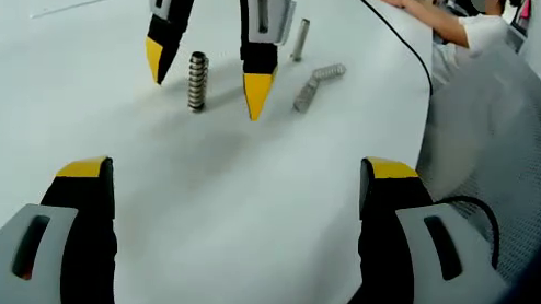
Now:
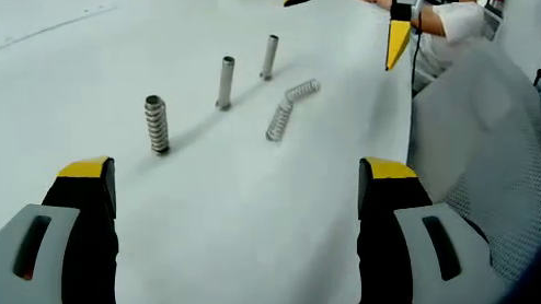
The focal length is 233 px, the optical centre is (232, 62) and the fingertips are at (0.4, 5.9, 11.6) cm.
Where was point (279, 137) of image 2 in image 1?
[305, 110]
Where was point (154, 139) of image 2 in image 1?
[193, 94]
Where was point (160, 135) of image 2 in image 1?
[199, 90]
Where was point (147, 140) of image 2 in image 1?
[185, 96]
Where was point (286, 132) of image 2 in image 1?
[310, 107]
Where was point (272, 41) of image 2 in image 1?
[303, 24]
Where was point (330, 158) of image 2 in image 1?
[346, 138]
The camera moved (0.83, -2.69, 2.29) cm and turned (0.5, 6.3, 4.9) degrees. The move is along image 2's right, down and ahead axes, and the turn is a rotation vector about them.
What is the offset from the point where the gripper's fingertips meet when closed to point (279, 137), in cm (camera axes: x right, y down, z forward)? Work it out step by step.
Match in image 1: (305, 110)
Lens distortion: too large to triangulate
Estimated depth ≈ 20.8 cm
Right of the camera ≈ 4.4 cm
Down from the camera ≈ 7.2 cm
Offset = (right, down, depth) − fingertips = (4.4, 7.2, 20.8) − (0.4, 5.9, 11.6) = (4.0, 1.3, 9.2) cm
Between the fingers? no
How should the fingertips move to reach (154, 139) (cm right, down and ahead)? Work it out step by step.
Match in image 1: (193, 94)
Lens distortion: too large to triangulate
Estimated depth ≈ 16.7 cm
Right of the camera ≈ -6.1 cm
Down from the camera ≈ 6.0 cm
Offset = (right, down, depth) − fingertips = (-6.1, 6.0, 16.7) − (0.4, 5.9, 11.6) = (-6.5, 0.1, 5.1) cm
Between the fingers? no
